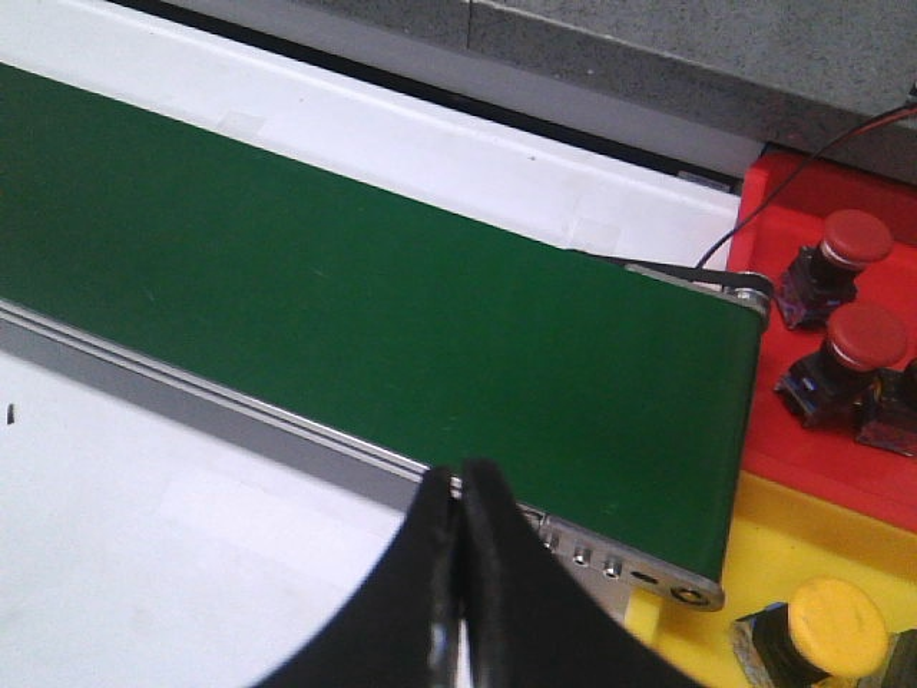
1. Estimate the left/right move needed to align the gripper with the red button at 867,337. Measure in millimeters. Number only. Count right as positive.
202
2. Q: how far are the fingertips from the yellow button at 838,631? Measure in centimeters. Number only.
23.4
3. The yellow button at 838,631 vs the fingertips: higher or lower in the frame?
lower
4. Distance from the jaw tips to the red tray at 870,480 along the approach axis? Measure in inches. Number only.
9.6
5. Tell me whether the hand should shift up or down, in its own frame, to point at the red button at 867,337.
down
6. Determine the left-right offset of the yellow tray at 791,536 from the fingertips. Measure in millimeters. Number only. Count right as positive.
172
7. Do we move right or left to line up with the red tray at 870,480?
right
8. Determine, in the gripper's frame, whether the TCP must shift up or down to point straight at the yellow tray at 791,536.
down
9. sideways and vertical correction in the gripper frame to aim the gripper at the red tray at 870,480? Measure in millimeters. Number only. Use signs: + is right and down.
(226, 147)
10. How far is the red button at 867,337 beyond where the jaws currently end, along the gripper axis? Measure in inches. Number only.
9.3
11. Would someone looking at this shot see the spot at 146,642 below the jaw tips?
yes
